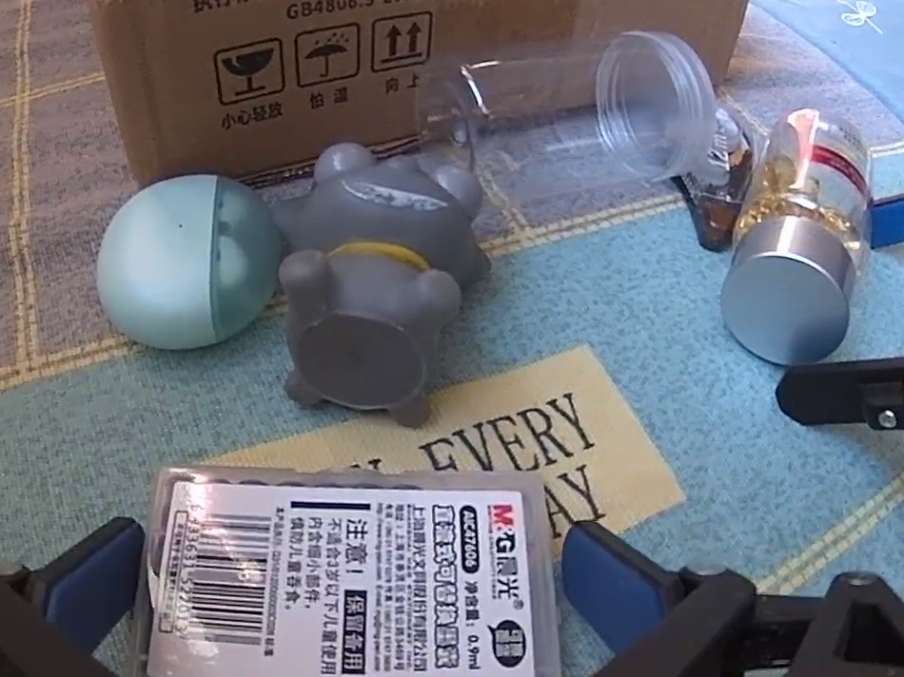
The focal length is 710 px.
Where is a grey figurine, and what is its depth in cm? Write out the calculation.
Pixel: (383, 247)
Edges: (346, 407), (397, 158)
Size in pixels = √((397 - 346)² + (407 - 158)²) = 254 px
Physical size ≈ 6.2 cm
Depth = focal length × physical size / size in pixels = 710 × 6.2 / 254 = 17.3 cm
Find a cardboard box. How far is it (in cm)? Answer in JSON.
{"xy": [245, 67], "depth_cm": 19.1}
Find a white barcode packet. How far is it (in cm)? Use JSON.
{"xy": [356, 595], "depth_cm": 13.5}
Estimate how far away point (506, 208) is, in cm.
22.5
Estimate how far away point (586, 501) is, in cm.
16.3
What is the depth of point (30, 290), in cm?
20.1
